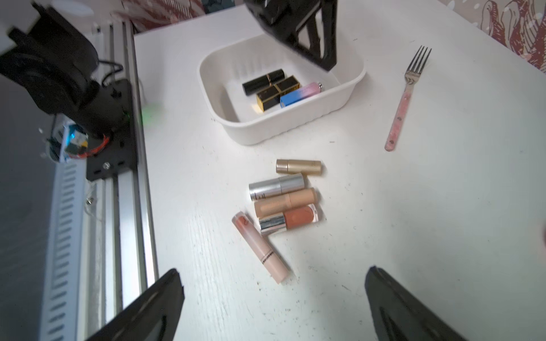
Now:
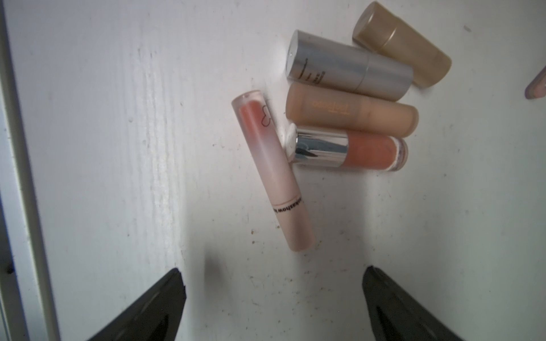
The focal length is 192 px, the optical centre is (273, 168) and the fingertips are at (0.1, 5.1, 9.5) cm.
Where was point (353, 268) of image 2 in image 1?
[328, 290]
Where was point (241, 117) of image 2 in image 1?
[236, 224]
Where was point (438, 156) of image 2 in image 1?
[350, 201]
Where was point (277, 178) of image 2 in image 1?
[258, 245]
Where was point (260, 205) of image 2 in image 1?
[258, 265]
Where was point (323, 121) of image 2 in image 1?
[271, 212]
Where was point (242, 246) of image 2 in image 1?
[254, 294]
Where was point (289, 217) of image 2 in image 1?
[268, 263]
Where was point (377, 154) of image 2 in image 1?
[302, 216]
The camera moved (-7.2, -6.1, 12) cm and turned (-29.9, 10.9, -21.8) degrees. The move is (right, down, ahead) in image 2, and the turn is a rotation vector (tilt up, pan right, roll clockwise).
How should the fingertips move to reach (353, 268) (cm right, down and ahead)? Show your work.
In image 1: (328, 290)
Lens distortion: small
Without the rotation = (328, 290) rotated by (29.9, -10.9, 21.8) degrees = (261, 180)
Shift in x = 261 - 353 = -92 px
Pixels from centre = 261 - 273 = -12 px
Depth = (focal length * move right - pixels from centre * move ahead) / shift = (192 * (-7.2) - (-12) * 12) / (-92) = (-1382.4 - (-144)) / (-92) = -1238.4 / (-92) = 13.5 cm
Right of the camera ≈ 5.6 cm
Down from the camera ≈ 6.6 cm
Offset = (right, down, depth) - fingertips = (5.6, 6.6, 13.5) - (0.1, 5.1, 9.5) = (5.5, 1.5, 4.0) cm
Is that point where the fingertips would close? no
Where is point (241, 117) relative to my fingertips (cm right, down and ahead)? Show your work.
In image 1: (236, 224)
Lens distortion: small
Without the rotation = (236, 224) rotated by (29.9, -10.9, 21.8) degrees = (196, 97)
Shift in x = 196 - 241 = -45 px
Pixels from centre = 196 - 273 = -77 px
Depth = (focal length * move right - pixels from centre * move ahead) / shift = (192 * (-7.2) - (-77) * 12) / (-45) = (-1382.4 - (-924)) / (-45) = -458.4 / (-45) = 10.2 cm
Right of the camera ≈ -1.7 cm
Down from the camera ≈ -2.5 cm
Offset = (right, down, depth) - fingertips = (-1.7, -2.5, 10.2) - (0.1, 5.1, 9.5) = (-1.8, -7.6, 0.7) cm
Is that point where the fingertips would close? no
